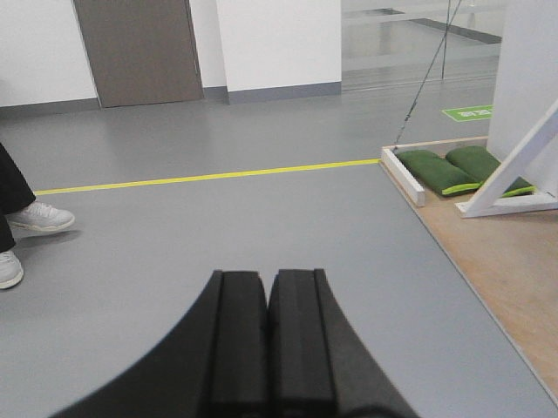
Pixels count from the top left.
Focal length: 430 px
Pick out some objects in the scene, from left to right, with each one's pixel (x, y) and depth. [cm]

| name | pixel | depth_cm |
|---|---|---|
| white sneaker | [37, 216] | 177.9 |
| brown door | [139, 51] | 354.7 |
| white wooden frame | [412, 189] | 183.0 |
| green sandbag | [445, 179] | 184.5 |
| green sandbag | [476, 161] | 197.8 |
| white wooden frame | [486, 202] | 167.8 |

